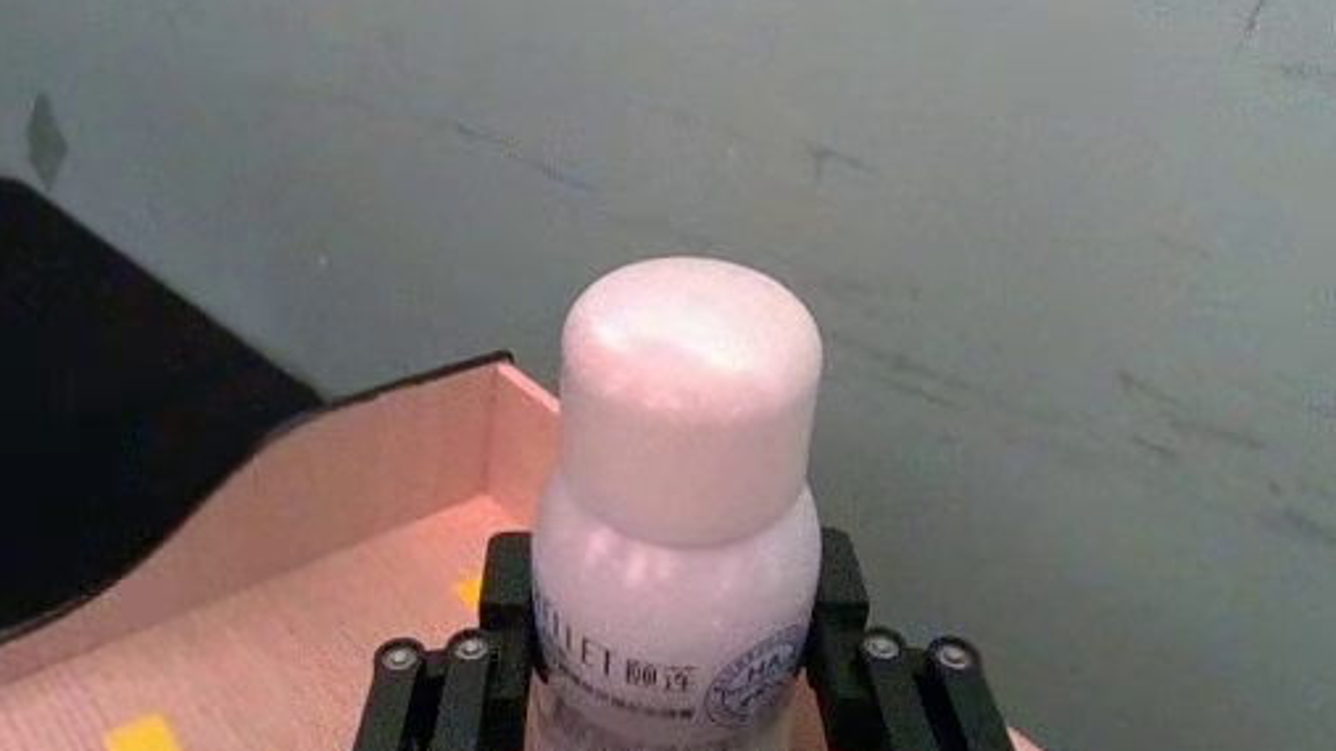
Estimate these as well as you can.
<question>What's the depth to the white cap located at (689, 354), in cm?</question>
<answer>12.4cm</answer>
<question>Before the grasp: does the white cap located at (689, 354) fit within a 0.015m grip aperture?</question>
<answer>no</answer>
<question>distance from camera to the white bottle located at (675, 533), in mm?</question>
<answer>129mm</answer>
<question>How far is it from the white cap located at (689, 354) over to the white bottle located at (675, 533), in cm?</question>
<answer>2.4cm</answer>
